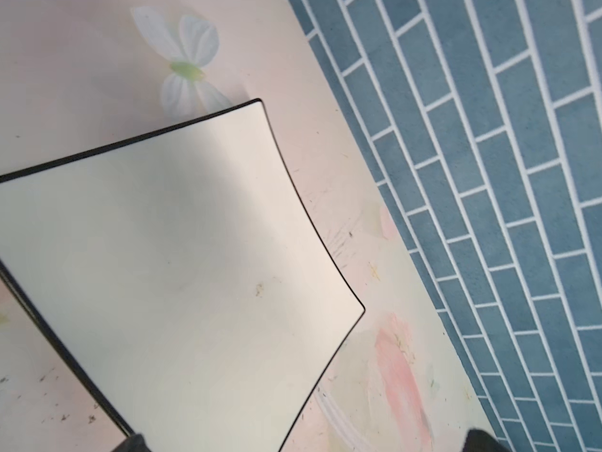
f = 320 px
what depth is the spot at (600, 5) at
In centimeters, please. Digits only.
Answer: 33.2
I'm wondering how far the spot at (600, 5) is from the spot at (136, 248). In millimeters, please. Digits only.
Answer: 464
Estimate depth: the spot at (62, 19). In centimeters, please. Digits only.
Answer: 21.6
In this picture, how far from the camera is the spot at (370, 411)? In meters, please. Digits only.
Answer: 0.333
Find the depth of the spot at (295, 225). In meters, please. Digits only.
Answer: 0.323
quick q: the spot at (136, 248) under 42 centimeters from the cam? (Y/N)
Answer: Y
